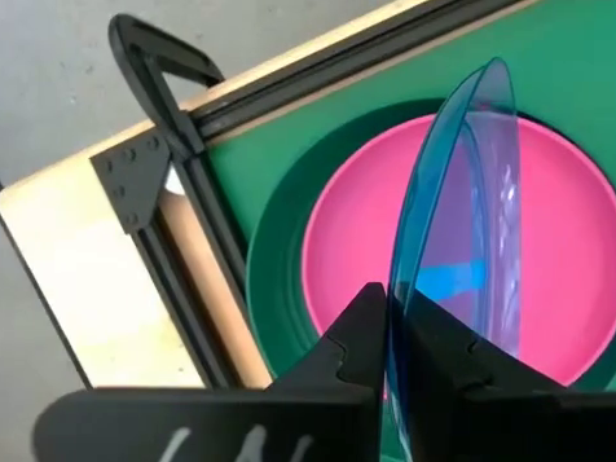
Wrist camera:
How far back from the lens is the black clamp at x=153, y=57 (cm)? about 28.1 centimeters
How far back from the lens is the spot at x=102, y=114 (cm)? about 119.6 centimeters
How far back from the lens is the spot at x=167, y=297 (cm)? about 32.1 centimeters
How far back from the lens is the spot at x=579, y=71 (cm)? about 24.4 centimeters
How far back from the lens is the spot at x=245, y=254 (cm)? about 30.7 centimeters
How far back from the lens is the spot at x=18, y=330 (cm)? about 142.0 centimeters
